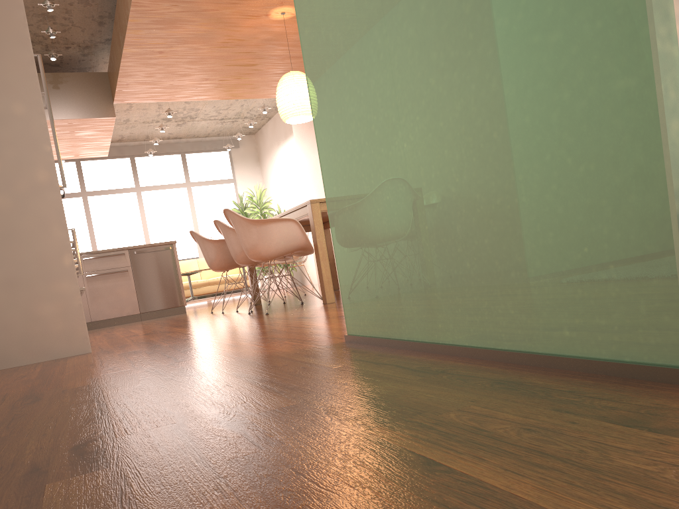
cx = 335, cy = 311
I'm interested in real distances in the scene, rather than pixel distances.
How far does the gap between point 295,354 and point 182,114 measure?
9.58 meters

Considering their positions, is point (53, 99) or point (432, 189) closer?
point (432, 189)

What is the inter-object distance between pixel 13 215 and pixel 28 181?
0.69 feet

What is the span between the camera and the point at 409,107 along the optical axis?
153 cm

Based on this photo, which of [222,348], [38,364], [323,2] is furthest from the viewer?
[38,364]

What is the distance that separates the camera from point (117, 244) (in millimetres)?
11689

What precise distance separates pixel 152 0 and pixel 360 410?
16.9 feet

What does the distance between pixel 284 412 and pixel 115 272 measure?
6175 mm

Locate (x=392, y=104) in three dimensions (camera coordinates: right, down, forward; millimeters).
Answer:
(158, -566, 1600)

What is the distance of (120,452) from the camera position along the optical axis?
1104mm

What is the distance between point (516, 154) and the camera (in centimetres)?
121

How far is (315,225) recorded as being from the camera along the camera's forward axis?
4.50m

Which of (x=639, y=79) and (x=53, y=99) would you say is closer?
(x=639, y=79)

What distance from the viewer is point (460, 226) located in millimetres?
1426

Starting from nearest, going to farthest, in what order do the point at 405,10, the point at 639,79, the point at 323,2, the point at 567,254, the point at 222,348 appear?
the point at 639,79 < the point at 567,254 < the point at 405,10 < the point at 323,2 < the point at 222,348

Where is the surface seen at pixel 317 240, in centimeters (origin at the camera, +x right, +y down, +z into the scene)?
(-14, -55, 450)

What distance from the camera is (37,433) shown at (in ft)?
4.59

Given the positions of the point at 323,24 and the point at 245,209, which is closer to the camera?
the point at 323,24

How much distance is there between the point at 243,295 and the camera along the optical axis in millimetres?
11065

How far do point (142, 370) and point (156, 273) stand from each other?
5.02 metres

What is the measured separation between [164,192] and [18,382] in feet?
33.2

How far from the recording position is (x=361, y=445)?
0.91 metres

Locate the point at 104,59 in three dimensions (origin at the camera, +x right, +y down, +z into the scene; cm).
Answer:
(-300, -327, 761)
